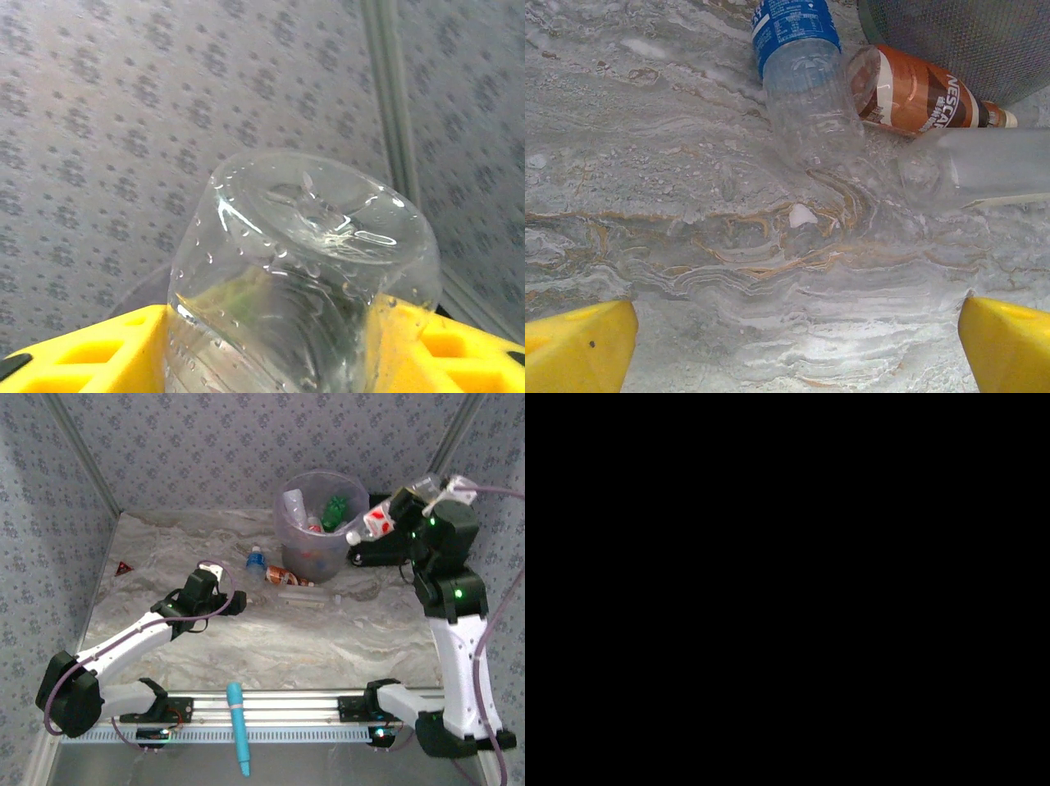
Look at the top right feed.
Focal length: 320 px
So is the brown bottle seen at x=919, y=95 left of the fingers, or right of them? Right.
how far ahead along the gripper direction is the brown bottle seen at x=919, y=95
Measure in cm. About 17.5 cm.
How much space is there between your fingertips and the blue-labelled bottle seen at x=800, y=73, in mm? About 167 mm.
